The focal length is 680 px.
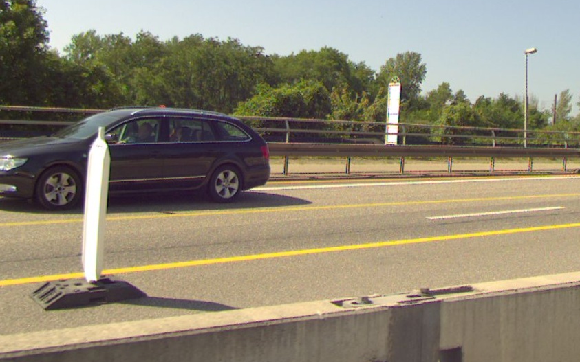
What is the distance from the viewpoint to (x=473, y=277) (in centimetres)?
678

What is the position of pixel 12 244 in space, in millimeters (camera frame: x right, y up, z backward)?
(-2983, -649, -7324)

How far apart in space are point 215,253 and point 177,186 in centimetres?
362

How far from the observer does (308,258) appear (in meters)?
7.38

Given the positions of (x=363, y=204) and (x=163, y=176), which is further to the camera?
(x=363, y=204)

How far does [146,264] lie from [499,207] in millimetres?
7586

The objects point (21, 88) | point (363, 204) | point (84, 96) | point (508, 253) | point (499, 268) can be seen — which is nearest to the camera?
point (499, 268)

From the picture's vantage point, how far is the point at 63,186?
33.0ft

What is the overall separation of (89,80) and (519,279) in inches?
554

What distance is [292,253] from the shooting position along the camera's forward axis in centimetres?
751

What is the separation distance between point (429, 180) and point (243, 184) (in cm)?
648

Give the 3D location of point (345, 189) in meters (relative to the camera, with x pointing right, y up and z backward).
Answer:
(1.13, -0.16, -13.72)

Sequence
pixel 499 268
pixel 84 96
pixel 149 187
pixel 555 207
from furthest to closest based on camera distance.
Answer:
pixel 84 96, pixel 555 207, pixel 149 187, pixel 499 268

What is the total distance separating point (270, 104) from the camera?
21.8 metres

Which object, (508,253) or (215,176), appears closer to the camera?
(508,253)

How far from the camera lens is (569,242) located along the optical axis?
9.03 m

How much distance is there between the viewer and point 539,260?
7737 mm

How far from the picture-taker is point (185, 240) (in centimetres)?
800

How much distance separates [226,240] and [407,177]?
9.76 metres

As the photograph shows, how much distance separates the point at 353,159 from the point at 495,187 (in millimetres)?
5869

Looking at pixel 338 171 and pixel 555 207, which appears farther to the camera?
pixel 338 171

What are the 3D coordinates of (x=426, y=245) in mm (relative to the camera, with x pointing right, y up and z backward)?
(1676, -760, -8379)

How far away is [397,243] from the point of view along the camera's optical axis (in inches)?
327
